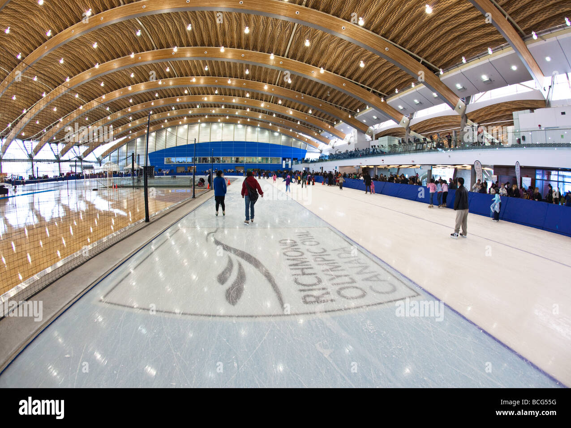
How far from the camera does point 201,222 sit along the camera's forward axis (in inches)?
333

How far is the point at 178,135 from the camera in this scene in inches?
2266

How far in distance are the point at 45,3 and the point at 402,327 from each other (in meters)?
29.5

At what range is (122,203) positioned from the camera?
1411 cm

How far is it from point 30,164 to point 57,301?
4058 cm

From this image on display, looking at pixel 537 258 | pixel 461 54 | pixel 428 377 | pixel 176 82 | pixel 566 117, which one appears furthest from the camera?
pixel 176 82

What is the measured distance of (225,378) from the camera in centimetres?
195

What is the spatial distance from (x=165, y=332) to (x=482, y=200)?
1411 cm

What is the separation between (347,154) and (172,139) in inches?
1610

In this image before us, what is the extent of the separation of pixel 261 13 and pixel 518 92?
2596 centimetres

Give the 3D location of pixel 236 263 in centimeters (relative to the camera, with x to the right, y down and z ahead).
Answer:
(-89, 91, 462)

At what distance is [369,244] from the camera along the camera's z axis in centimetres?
608

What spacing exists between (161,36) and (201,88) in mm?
16539

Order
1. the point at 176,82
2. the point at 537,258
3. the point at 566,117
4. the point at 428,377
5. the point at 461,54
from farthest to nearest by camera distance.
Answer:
1. the point at 176,82
2. the point at 461,54
3. the point at 566,117
4. the point at 537,258
5. the point at 428,377

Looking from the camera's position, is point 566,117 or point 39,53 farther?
point 39,53

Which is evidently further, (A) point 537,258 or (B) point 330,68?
(B) point 330,68

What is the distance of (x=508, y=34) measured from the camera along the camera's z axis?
15.4m

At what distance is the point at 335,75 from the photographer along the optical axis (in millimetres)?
25478

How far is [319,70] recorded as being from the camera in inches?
979

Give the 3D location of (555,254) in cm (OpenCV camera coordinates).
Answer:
(625, 95, 578)

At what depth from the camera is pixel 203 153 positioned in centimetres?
5935

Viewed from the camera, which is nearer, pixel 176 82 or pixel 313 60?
pixel 313 60

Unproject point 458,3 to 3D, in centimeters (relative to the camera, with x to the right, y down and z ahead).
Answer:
(1045, -1267, 1510)
